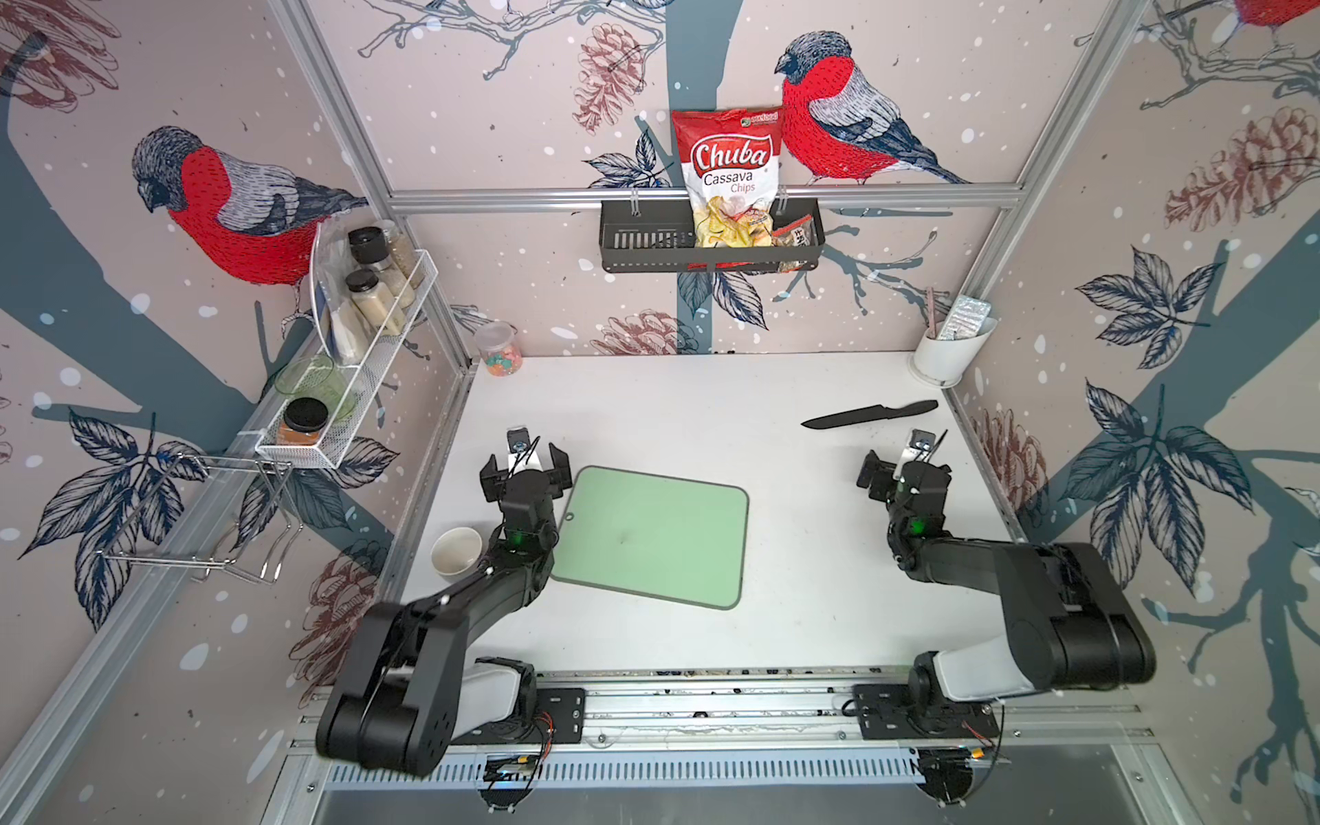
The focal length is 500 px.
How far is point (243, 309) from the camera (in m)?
0.69
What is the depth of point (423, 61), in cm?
78.7
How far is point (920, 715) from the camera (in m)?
0.68
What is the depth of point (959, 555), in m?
0.61
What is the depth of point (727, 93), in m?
0.85
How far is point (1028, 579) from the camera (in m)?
0.47
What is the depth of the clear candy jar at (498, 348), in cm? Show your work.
Actual size: about 13.5 cm
Endpoints: (493, 319), (504, 376)
Size in the image = sqrt((504 - 493)^2 + (376 - 319)^2) = 58 px
Depth = focal length * actual size / size in the image = 500 * 13.5 / 58 = 116.4 cm
